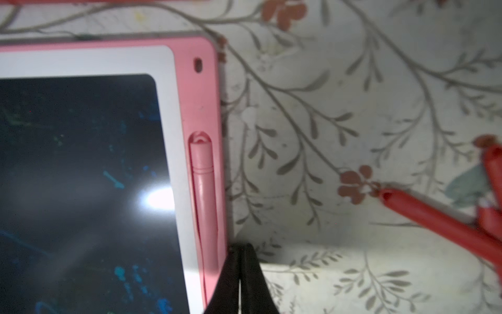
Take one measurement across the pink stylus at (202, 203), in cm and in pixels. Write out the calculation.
True span ≈ 1.0 cm
Opposite edges: (194, 204), (216, 202)
Span in pixels = √((216 − 194)² + (204 − 202)²) = 22 px
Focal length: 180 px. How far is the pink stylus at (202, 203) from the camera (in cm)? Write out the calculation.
Distance from the camera = focal length × true span ÷ span in pixels = 180 × 1.0 ÷ 22 = 8.2 cm
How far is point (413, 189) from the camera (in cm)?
7.8
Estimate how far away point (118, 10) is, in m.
0.066
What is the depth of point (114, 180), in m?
0.083
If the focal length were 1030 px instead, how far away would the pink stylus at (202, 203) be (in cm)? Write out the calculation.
Distance from the camera = focal length × true span ÷ span in pixels = 1030 × 1.0 ÷ 22 = 46.8 cm
